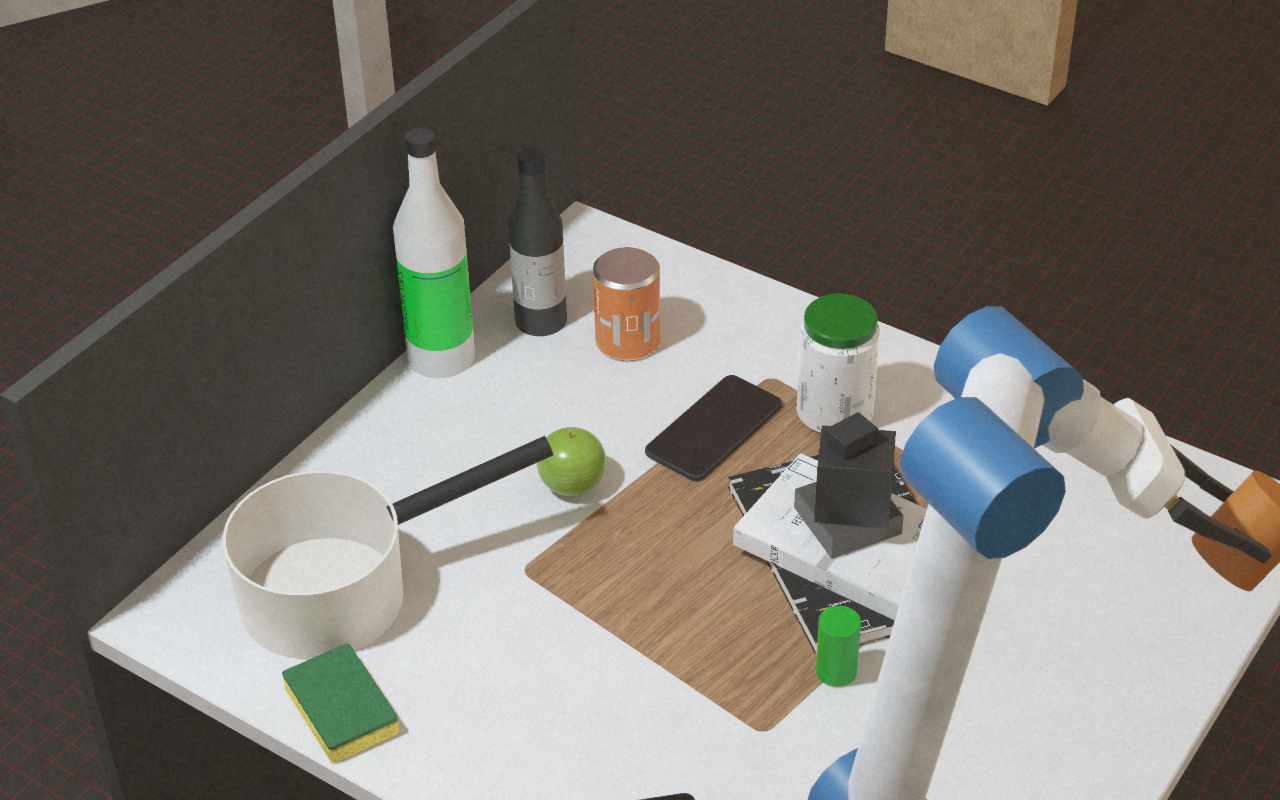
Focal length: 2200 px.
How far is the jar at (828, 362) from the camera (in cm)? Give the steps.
Physical size: about 8.1 cm
Endpoints: (799, 361), (876, 365)
Size in pixels = sqrt((876 - 799)^2 + (365 - 361)^2) = 77 px
Depth = focal length * physical size / size in pixels = 2200 * 8.1 / 77 = 231.4 cm
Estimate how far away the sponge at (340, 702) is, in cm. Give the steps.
Physical size: about 7.5 cm
Endpoints: (307, 723), (374, 681)
Size in pixels = sqrt((374 - 307)^2 + (723 - 681)^2) = 79 px
Depth = focal length * physical size / size in pixels = 2200 * 7.5 / 79 = 208.9 cm
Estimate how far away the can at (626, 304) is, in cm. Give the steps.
Physical size: about 12.7 cm
Endpoints: (625, 247), (627, 360)
Size in pixels = sqrt((627 - 625)^2 + (360 - 247)^2) = 113 px
Depth = focal length * physical size / size in pixels = 2200 * 12.7 / 113 = 247.3 cm
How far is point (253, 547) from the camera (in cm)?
221.4
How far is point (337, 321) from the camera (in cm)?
234.7
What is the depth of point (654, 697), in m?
2.103
